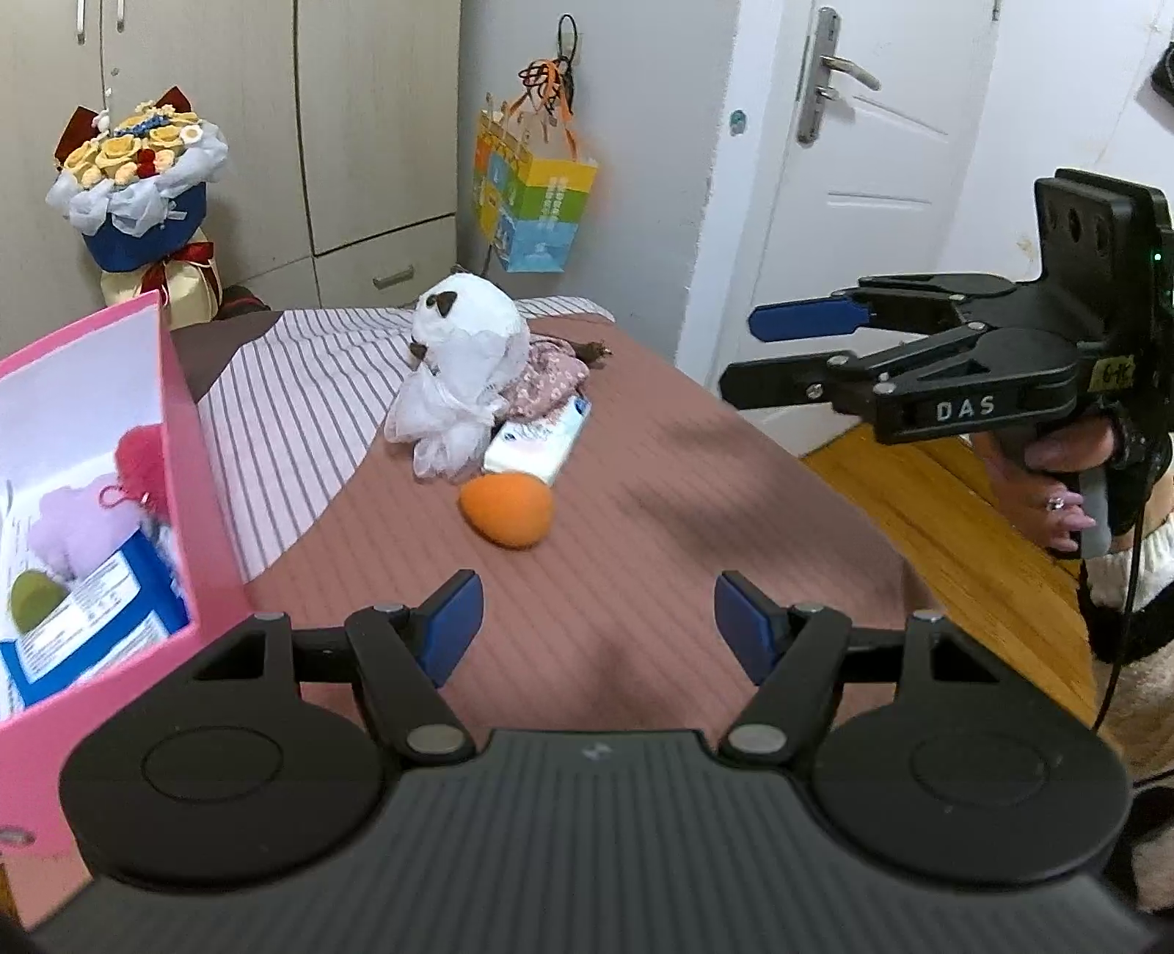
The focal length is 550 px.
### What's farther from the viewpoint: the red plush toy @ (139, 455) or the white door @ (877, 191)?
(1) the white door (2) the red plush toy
(1) the white door

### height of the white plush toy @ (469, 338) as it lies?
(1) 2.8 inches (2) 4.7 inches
(1) 2.8 inches

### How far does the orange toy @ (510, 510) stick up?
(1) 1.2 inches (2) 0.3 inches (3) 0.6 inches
(1) 1.2 inches

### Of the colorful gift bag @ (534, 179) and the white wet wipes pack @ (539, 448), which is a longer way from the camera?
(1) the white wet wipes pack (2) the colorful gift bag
(2) the colorful gift bag

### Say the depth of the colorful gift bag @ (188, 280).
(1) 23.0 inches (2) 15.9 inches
(1) 23.0 inches

